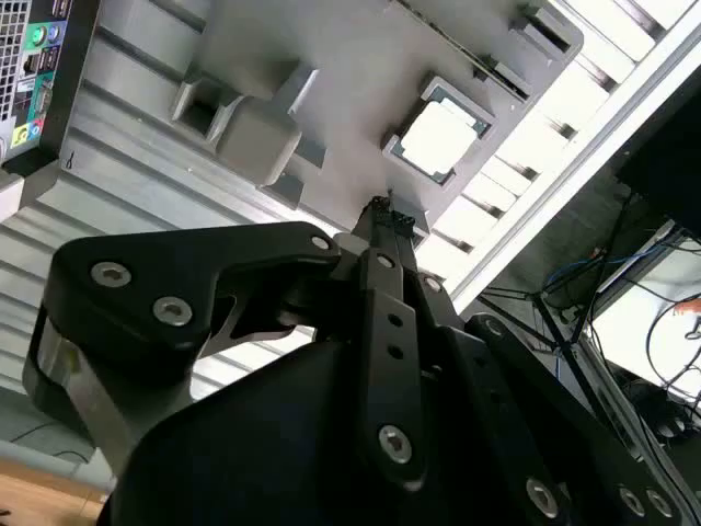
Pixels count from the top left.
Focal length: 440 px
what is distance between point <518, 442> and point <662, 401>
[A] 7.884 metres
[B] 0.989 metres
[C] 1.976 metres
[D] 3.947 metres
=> C
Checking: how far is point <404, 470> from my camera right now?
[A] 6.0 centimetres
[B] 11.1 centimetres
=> A
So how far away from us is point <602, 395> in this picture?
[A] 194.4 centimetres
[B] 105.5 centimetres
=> B
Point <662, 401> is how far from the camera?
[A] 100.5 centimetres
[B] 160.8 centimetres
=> B
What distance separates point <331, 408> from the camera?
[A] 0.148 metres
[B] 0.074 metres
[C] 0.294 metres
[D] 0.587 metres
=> B
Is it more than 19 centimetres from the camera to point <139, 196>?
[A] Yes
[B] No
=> A
